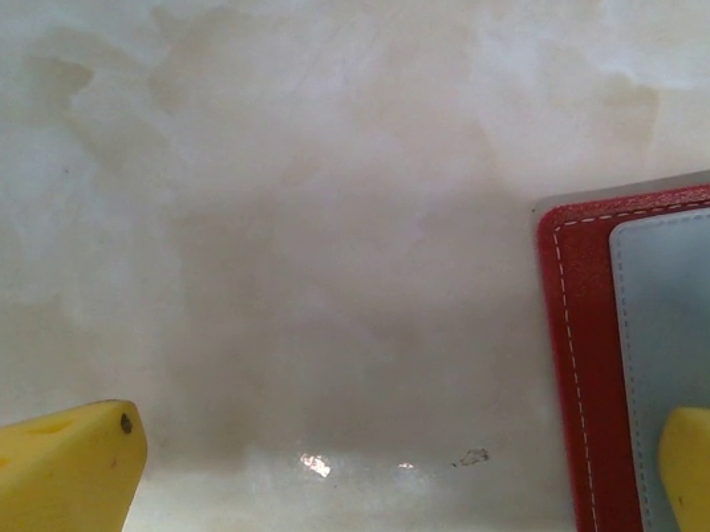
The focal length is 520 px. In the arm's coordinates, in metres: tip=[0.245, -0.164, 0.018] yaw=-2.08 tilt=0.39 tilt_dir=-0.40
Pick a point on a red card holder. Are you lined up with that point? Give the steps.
Red card holder: pixel (572, 236)
Spot straight below the gripper: (403, 412)
Error right in the picture ≈ 0.031 m
Error up in the picture ≈ 0.035 m
Picture right, in the arm's axes = (cos(yaw), sin(yaw)) = (cos(-2.08), sin(-2.08)) = (-0.487, -0.873)
Picture up, in the arm's axes = (-sin(yaw), cos(yaw)) = (0.873, -0.487)
Move = error right × picture right + error up × picture up = 0.031 × (-0.487, -0.873) + 0.035 × (0.873, -0.487) = (0.015, -0.044) m
Target = tip + move = (0.245, -0.164) + (0.015, -0.044) = (0.260, -0.208) m
Distance to move = √(0.015² + (-0.044)²) = 0.046 m
Lined up (within 0.02 m)? 0.046 ≥ 0.02, so no
